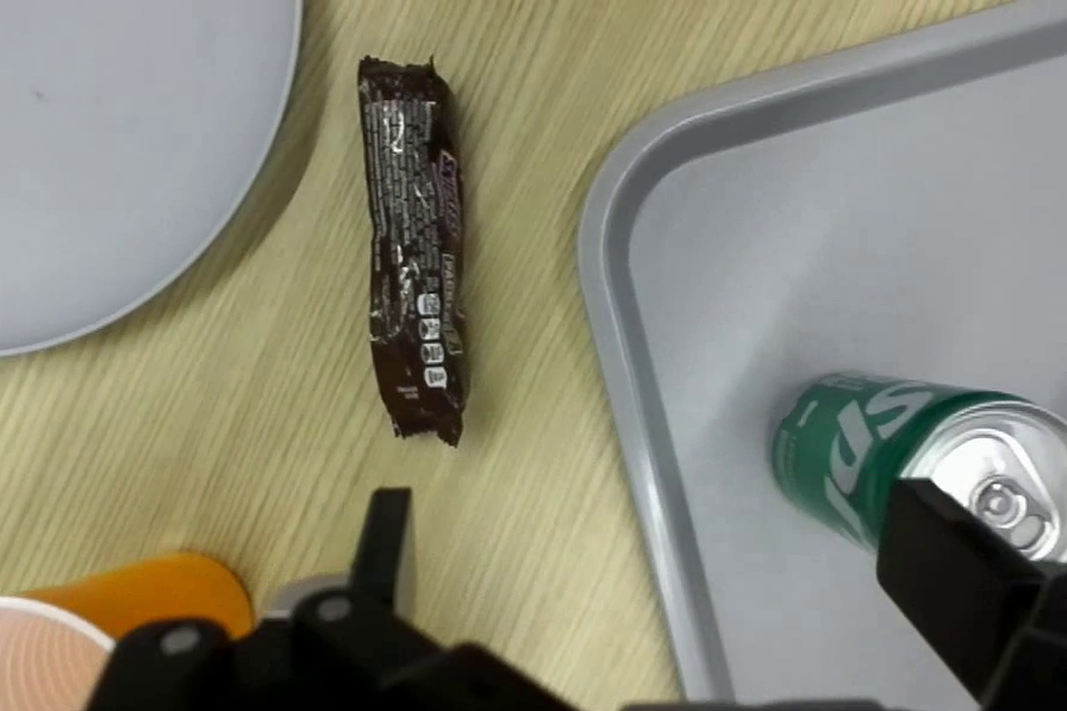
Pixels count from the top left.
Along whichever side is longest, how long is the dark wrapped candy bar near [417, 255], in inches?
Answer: 5.0 inches.
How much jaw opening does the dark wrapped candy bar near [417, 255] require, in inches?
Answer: 1.3 inches.
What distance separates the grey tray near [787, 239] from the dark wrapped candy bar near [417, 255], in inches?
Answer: 5.5 inches.
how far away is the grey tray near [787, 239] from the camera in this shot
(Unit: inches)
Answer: 12.9 inches.
